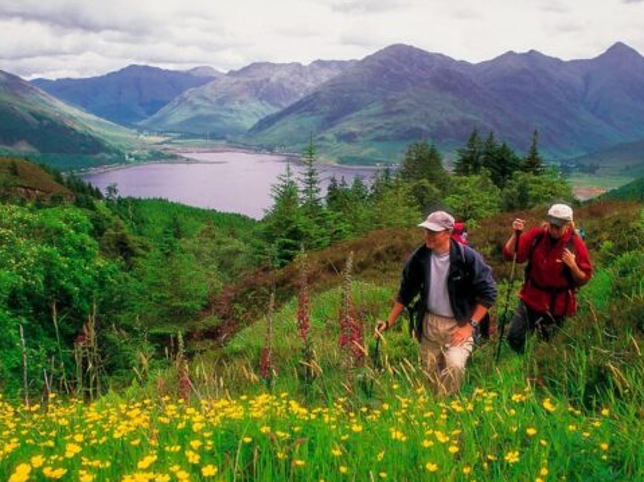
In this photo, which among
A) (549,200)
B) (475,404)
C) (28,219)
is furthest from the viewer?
(549,200)

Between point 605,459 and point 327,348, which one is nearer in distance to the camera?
point 605,459

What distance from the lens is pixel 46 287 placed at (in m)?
30.3

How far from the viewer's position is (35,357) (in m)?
24.5

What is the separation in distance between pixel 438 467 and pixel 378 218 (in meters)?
42.5

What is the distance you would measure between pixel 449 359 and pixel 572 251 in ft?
6.89

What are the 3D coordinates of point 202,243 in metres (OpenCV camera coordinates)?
(-10.63, 0.26, 48.77)

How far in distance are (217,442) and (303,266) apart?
1522 mm

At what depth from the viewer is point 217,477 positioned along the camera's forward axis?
9.38 ft

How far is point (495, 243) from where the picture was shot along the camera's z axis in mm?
15338

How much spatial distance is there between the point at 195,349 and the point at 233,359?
739cm

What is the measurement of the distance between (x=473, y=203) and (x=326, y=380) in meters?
36.1

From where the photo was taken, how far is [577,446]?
308 centimetres

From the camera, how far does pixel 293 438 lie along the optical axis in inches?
133

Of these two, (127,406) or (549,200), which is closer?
(127,406)

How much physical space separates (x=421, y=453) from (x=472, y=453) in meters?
0.29

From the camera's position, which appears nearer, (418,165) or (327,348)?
(327,348)

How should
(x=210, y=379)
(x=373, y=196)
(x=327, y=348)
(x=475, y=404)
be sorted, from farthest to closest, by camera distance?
(x=373, y=196) > (x=327, y=348) > (x=210, y=379) > (x=475, y=404)

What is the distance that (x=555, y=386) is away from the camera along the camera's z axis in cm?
457

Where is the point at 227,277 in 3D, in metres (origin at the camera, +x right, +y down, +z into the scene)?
(-7.58, 2.95, 44.11)

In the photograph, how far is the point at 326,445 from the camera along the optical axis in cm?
321

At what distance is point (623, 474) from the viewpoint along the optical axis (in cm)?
270

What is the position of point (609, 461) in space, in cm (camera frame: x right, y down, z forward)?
(158, 121, 291)
